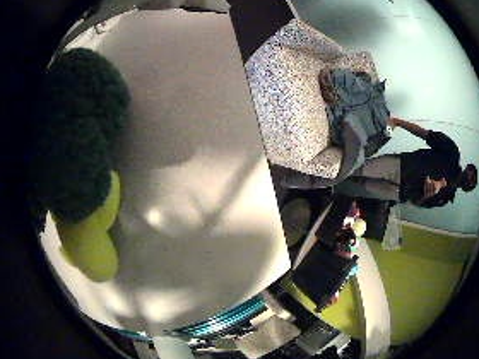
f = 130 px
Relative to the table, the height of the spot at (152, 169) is 0.0 cm.
